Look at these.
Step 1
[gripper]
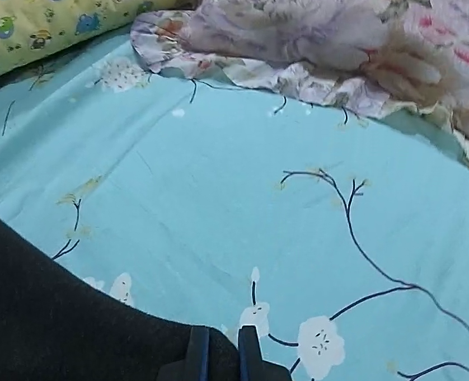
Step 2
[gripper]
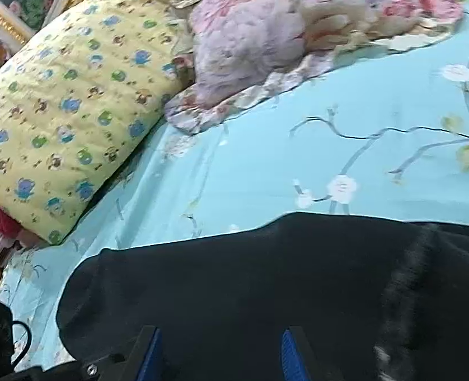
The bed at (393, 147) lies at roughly 259 mm from the camera.
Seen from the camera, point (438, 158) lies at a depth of 221 mm.
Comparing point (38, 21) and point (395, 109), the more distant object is point (38, 21).
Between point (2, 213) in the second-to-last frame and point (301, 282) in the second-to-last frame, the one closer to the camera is point (301, 282) in the second-to-last frame.
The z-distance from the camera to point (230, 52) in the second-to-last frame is 352 mm.
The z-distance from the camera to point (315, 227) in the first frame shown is 204 mm.
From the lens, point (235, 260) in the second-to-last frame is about 191 mm away.
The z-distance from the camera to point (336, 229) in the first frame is 202 mm.
